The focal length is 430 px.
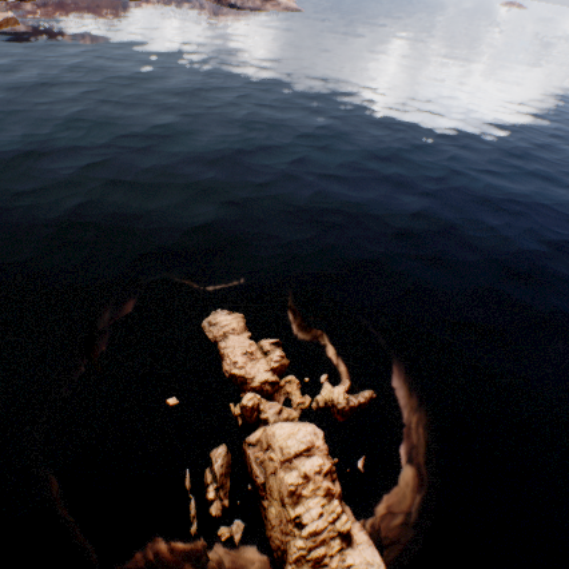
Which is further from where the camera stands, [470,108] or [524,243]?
[470,108]

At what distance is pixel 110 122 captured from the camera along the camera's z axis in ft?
141

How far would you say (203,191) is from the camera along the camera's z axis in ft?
117

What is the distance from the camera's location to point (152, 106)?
48715mm

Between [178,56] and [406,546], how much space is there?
7263cm

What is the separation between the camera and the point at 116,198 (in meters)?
32.6

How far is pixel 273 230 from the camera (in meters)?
33.3

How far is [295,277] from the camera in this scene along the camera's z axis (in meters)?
29.5

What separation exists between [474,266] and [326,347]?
16170 mm

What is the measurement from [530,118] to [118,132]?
6491 centimetres

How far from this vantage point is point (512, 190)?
155 ft

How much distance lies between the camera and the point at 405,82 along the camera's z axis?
7723 cm

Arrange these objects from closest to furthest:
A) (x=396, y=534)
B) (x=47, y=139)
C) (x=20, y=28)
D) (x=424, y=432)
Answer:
1. (x=396, y=534)
2. (x=424, y=432)
3. (x=47, y=139)
4. (x=20, y=28)

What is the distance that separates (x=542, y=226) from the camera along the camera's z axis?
4195 centimetres

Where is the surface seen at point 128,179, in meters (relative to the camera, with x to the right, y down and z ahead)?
(-13.49, -9.10, 35.03)

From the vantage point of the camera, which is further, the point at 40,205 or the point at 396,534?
the point at 40,205

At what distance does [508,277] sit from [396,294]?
33.7 ft

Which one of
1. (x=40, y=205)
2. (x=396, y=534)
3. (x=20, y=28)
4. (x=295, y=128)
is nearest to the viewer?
(x=396, y=534)

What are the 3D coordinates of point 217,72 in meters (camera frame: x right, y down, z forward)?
(-10.61, -33.49, 63.48)

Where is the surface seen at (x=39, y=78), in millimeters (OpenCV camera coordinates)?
(-31577, -26578, 49481)

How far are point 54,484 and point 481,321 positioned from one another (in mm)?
25968

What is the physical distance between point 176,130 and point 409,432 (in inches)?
1460

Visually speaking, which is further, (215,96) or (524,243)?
(215,96)
